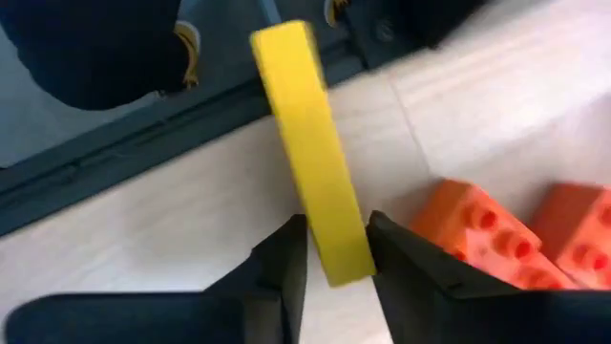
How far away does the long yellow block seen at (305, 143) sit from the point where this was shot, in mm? 81 mm.
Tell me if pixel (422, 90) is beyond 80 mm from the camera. Yes.
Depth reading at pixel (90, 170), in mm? 99 mm.
